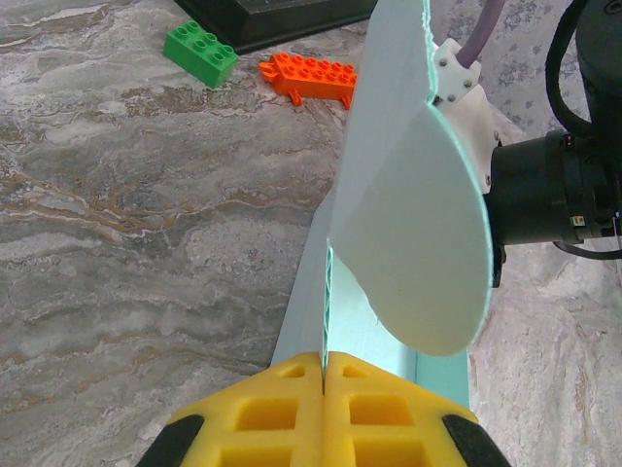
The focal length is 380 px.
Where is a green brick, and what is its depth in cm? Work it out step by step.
Location: (195, 49)
Opposite edges: (187, 71), (212, 34)
Size in pixels = √((212 − 187)² + (71 − 34)²) = 45 px
Physical size ≈ 3.7 cm
Distance from the camera = focal length × physical size ÷ size in pixels = 380 × 3.7 ÷ 45 = 31.2 cm
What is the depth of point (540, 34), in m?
0.554
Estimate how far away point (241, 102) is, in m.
0.314
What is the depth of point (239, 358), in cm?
20.5
